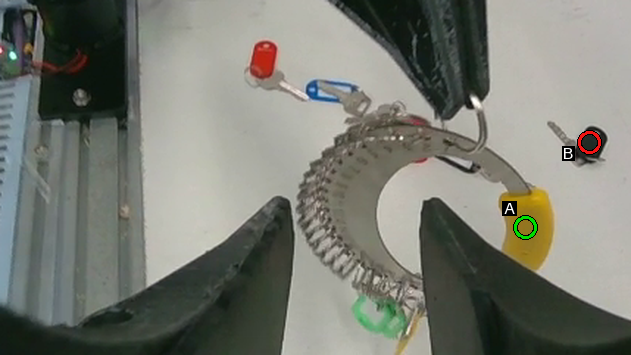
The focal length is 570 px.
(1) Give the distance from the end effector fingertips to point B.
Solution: 17.0 inches
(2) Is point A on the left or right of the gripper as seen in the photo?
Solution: right
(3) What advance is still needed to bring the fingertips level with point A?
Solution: 0.9 inches
